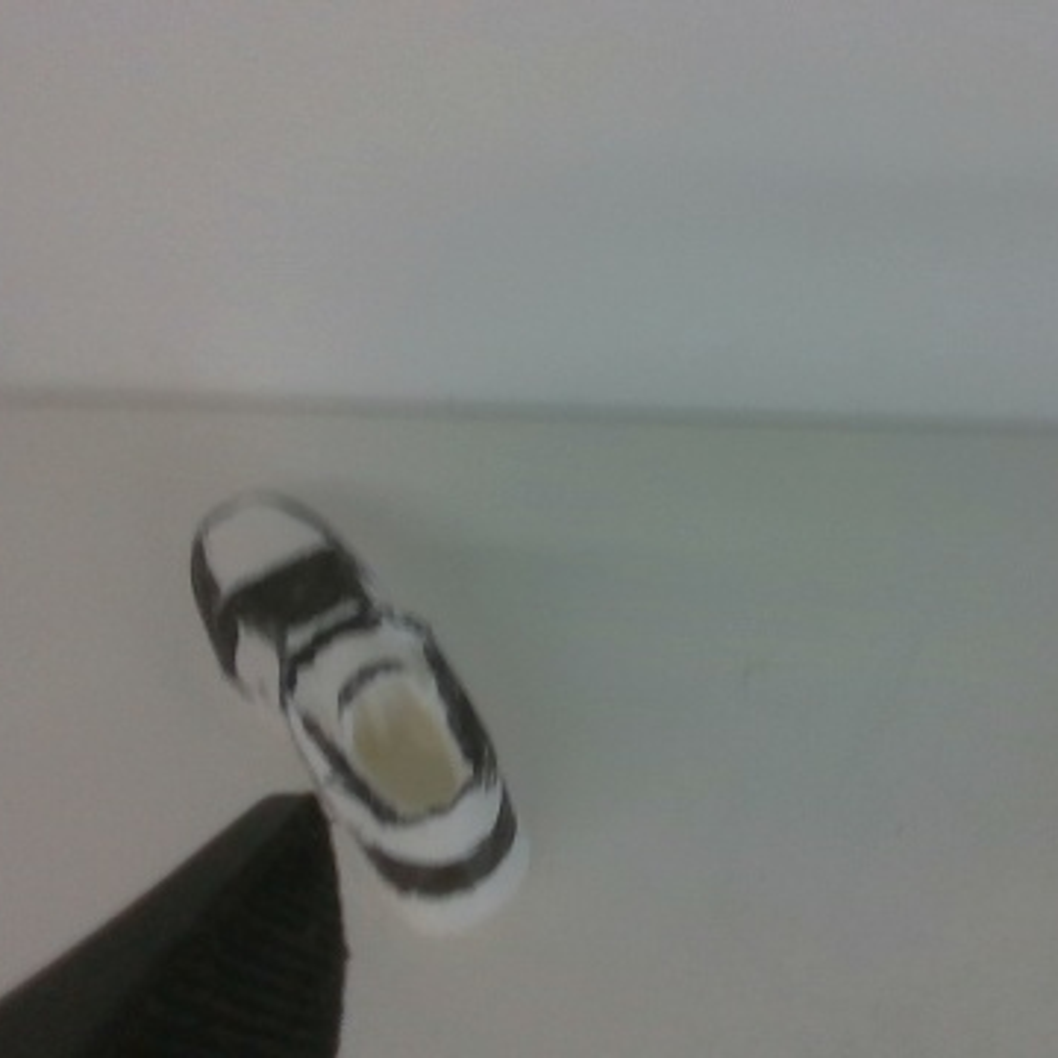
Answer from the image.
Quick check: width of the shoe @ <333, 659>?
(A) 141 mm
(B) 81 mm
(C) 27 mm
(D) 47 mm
(D) 47 mm
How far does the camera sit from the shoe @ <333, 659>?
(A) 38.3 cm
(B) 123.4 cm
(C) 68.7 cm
(A) 38.3 cm
